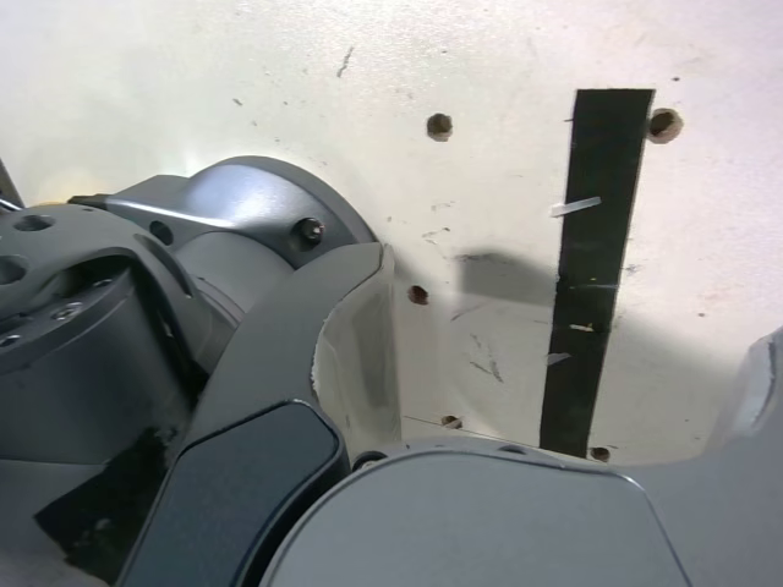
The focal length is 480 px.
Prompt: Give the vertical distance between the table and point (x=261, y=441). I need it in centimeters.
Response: About 12.2 cm.

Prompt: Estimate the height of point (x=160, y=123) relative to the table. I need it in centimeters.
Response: About 0.0 cm.

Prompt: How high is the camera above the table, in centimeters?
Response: About 15.7 cm.

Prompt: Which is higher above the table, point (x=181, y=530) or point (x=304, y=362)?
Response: Point (x=181, y=530).

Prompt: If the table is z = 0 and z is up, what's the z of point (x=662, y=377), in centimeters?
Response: About 0.0 cm.

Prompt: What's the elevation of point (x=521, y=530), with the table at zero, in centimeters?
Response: About 12.5 cm.

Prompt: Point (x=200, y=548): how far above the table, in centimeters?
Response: About 13.7 cm.

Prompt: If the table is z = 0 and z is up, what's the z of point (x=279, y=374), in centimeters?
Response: About 11.0 cm.

